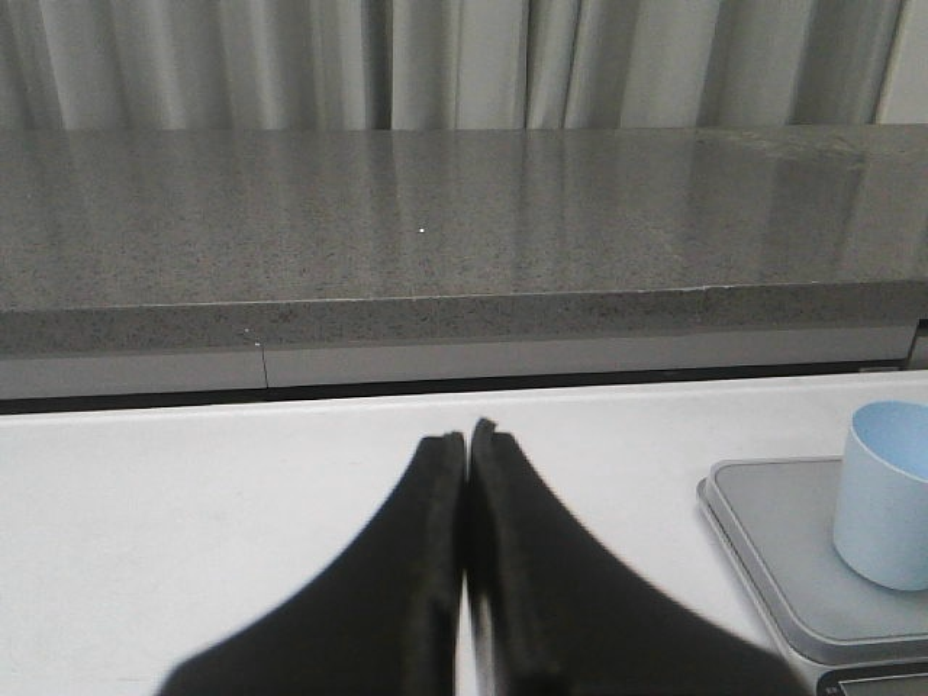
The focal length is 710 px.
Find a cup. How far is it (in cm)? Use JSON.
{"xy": [880, 511], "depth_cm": 37.5}
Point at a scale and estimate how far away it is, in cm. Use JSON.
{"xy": [851, 637], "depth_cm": 36.5}
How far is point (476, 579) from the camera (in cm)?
10.1
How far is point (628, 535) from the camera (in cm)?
47.5
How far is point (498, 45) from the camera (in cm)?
109.0
